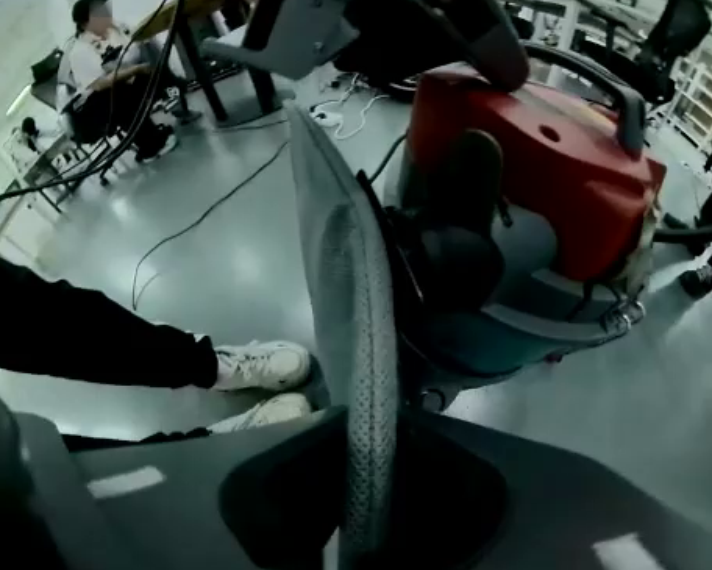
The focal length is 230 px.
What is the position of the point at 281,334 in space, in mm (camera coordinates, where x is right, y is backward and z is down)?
(-173, -533, 115)

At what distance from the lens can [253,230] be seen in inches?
27.32

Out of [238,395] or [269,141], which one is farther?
[269,141]

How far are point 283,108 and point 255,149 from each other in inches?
17.43

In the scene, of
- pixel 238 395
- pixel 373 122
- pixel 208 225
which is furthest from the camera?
pixel 373 122

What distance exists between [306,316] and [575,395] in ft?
2.254

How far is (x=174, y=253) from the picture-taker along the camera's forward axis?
698 mm

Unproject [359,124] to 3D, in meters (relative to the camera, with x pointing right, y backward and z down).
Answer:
(0.006, -0.931, -0.711)

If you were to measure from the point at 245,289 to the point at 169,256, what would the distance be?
37.3 cm

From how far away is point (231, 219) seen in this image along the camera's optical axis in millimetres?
731

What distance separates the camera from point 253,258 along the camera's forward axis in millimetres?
643

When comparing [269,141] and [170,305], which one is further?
[269,141]

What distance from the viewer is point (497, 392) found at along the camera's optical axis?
1.436ft

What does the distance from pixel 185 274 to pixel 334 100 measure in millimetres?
1142

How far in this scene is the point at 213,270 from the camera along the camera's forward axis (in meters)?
0.641

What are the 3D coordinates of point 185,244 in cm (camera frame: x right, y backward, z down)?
(-57.9, -71.1, -13.8)

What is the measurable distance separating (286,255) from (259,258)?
7.9 cm

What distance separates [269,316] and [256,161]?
692 mm

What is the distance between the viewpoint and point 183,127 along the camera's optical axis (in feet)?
4.218

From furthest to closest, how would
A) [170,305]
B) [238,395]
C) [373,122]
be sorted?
[373,122]
[170,305]
[238,395]

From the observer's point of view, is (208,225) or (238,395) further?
(208,225)

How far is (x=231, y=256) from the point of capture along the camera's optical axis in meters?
0.655

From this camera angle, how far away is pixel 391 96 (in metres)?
1.069
